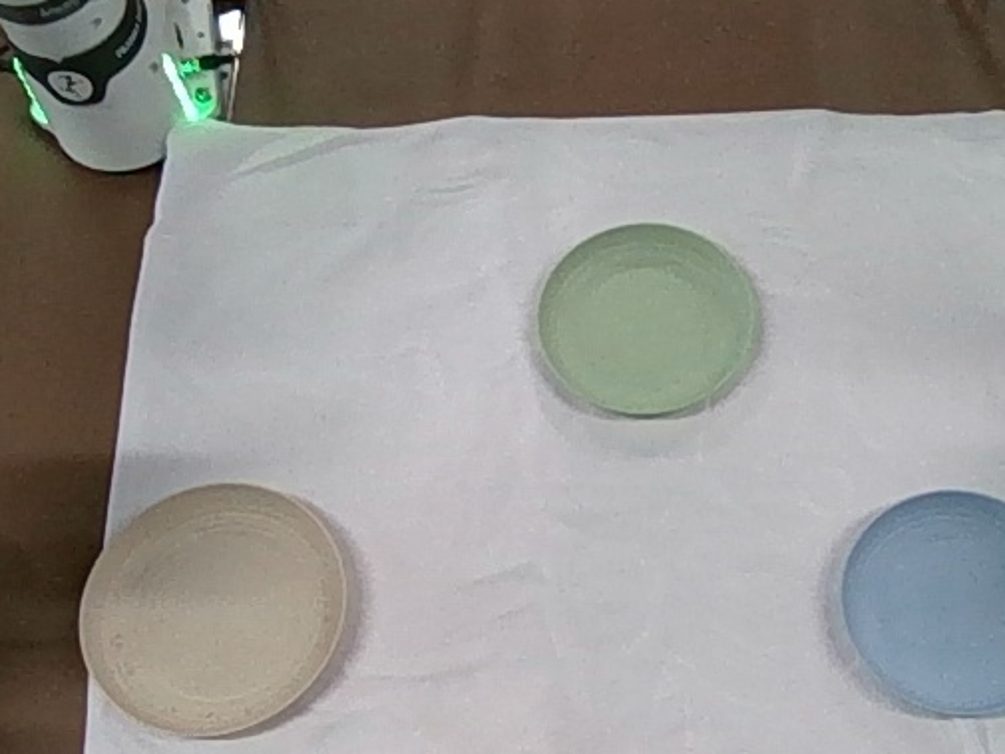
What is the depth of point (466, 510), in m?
1.148
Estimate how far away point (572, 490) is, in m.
1.152
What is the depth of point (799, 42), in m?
1.321
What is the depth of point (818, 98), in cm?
129.4
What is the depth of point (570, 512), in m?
1.149
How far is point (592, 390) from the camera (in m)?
1.183
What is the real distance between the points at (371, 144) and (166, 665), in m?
0.544
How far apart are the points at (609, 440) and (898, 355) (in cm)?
27.6
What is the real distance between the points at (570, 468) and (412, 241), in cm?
28.1
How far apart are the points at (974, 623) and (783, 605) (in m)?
0.160
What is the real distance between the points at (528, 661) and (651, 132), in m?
0.545
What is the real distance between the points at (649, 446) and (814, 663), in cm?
24.5
